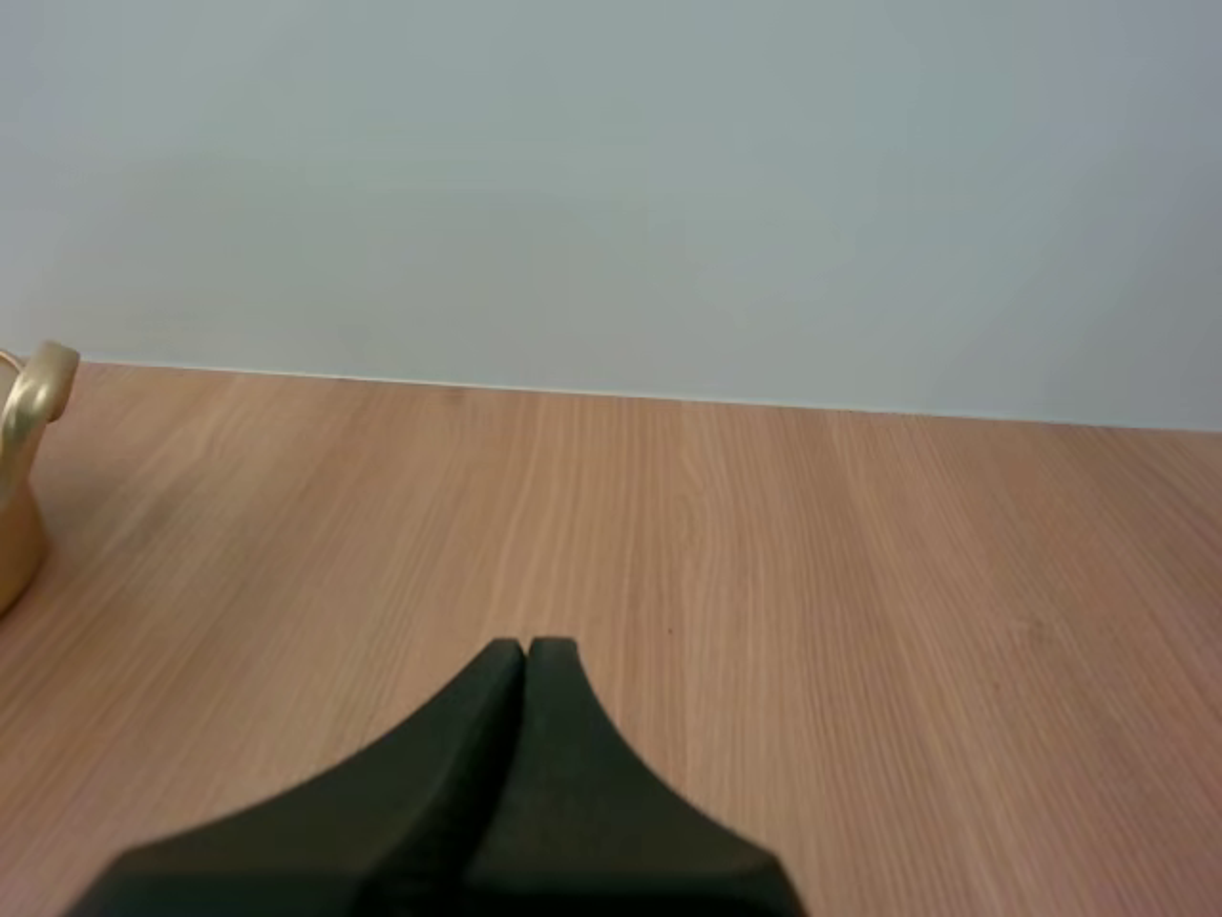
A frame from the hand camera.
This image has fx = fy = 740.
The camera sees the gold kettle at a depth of 0.25 metres.
